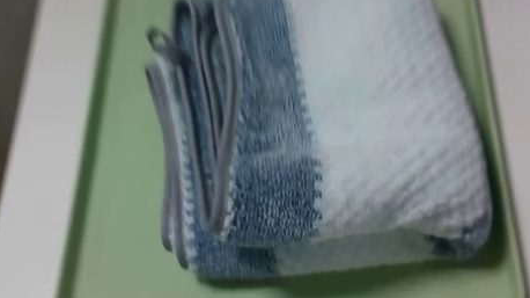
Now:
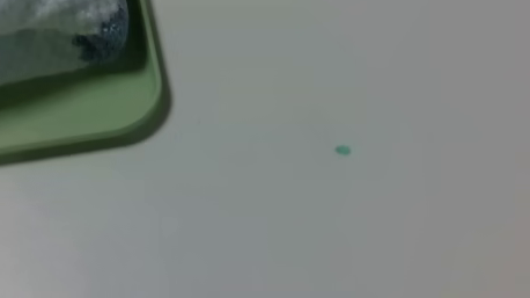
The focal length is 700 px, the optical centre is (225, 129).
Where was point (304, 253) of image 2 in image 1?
out of view
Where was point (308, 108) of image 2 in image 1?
out of view
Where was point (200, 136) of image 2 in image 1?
out of view
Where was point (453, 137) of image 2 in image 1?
out of view
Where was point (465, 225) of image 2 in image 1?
out of view
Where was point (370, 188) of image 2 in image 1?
out of view
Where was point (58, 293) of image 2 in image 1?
out of view
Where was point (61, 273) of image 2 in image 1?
out of view
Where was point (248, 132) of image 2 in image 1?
out of view
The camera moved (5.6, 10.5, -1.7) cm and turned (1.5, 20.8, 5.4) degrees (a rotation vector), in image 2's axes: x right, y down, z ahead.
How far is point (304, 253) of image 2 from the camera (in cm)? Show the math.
Same point in image 1: out of view, so can't triangulate
Estimated depth ≈ 36.0 cm
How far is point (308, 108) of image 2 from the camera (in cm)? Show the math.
Same point in image 1: out of view, so can't triangulate
Estimated depth ≈ 40.4 cm
